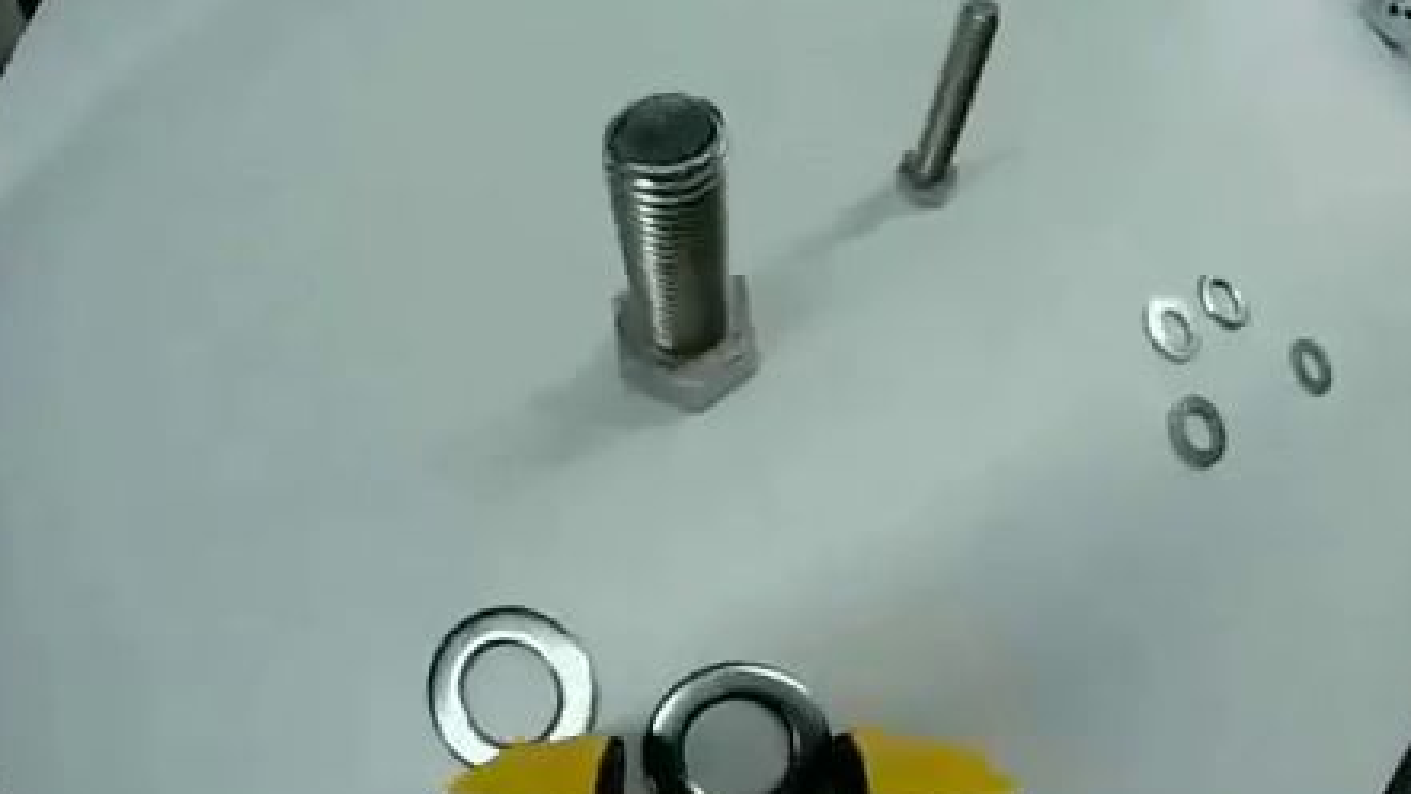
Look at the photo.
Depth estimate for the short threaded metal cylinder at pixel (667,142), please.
Roughly 9.0 cm from the viewpoint.
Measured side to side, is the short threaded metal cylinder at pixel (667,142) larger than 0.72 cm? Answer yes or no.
yes
